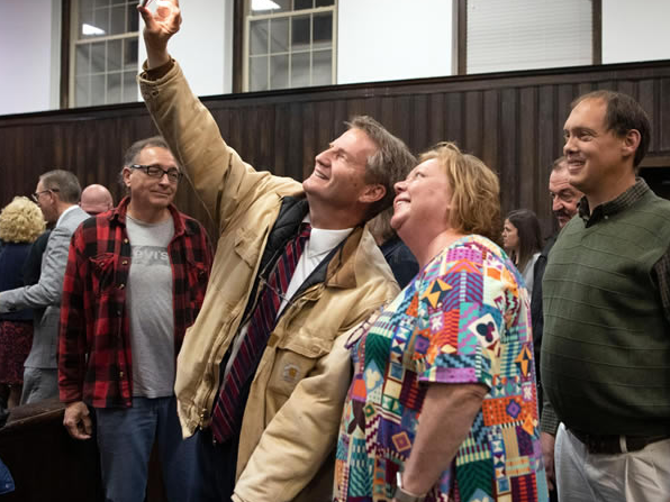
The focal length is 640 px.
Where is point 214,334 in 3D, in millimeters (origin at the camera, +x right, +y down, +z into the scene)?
(-305, 211, 1658)

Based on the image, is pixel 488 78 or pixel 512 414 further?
pixel 488 78

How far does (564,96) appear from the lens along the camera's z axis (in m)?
6.10

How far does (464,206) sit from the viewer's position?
138 cm

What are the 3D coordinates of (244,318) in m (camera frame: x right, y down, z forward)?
(-0.23, 0.17, 1.64)

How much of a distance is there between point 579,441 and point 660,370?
316mm

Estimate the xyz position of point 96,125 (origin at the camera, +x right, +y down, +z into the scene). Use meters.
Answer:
(-3.02, -1.60, 8.38)

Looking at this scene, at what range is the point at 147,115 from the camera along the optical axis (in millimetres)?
7794

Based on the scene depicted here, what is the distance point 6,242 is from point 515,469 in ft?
12.1

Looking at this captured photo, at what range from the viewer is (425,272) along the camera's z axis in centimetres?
130

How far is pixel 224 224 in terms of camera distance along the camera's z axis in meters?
1.84

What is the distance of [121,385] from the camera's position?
2262mm

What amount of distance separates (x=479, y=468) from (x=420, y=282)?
0.38 meters

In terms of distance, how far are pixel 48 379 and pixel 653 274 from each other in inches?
108

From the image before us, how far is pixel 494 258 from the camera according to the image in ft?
4.16

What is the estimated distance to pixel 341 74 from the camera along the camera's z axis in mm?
7061

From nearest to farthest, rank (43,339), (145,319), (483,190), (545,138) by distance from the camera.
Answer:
(483,190)
(145,319)
(43,339)
(545,138)

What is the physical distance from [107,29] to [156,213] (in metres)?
7.29

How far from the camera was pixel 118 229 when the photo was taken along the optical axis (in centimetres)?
238

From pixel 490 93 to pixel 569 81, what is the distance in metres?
0.77

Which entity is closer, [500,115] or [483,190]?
[483,190]

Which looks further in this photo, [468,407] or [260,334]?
[260,334]

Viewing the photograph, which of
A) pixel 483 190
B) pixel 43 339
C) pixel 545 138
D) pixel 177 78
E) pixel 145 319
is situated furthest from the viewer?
pixel 545 138
